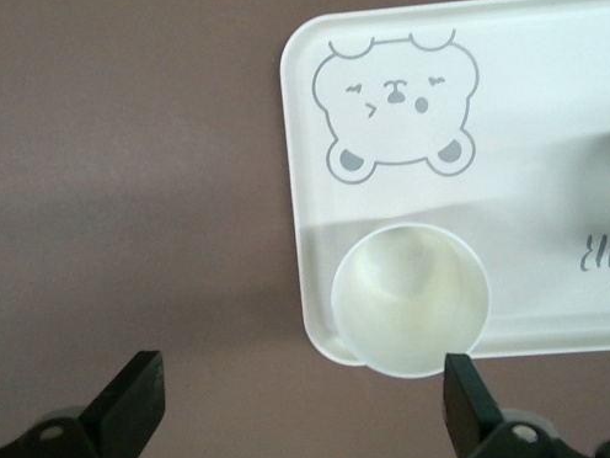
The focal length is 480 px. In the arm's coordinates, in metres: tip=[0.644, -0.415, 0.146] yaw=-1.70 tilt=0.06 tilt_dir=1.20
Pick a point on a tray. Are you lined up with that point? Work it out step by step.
Tray: pixel (490, 120)
Going straight down, the gripper lands at: (331, 276)
Gap right in the image ≈ 0.101 m
Gap up in the image ≈ 0.100 m
Image right, in the arm's axes = (cos(yaw), sin(yaw)) = (cos(-1.70), sin(-1.70)) = (-0.129, -0.992)
Image up, in the arm's axes = (-sin(yaw), cos(yaw)) = (0.992, -0.129)
Move = gap right × image right + gap up × image up = 0.101 × (-0.129, -0.992) + 0.100 × (0.992, -0.129) = (0.086, -0.113) m
New position = tip + move = (0.644, -0.415) + (0.086, -0.113) = (0.730, -0.528) m
Distance to move = √(0.086² + (-0.113)²) = 0.142 m
Lined up (within 0.02 m)? 0.142 ≥ 0.02, so no
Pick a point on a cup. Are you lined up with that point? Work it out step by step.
Cup: pixel (410, 301)
Going straight down, the gripper lands at: (331, 276)
Gap right in the image ≈ 0.051 m
Gap up in the image ≈ -0.017 m
Image right, in the arm's axes = (cos(yaw), sin(yaw)) = (cos(-1.70), sin(-1.70)) = (-0.129, -0.992)
Image up, in the arm's axes = (-sin(yaw), cos(yaw)) = (0.992, -0.129)
Move = gap right × image right + gap up × image up = 0.051 × (-0.129, -0.992) + (-0.017) × (0.992, -0.129) = (-0.023, -0.048) m
New position = tip + move = (0.644, -0.415) + (-0.023, -0.048) = (0.621, -0.463) m
Distance to move = √((-0.023)² + (-0.048)²) = 0.053 m
Lined up (within 0.02 m)? 0.053 ≥ 0.02, so no
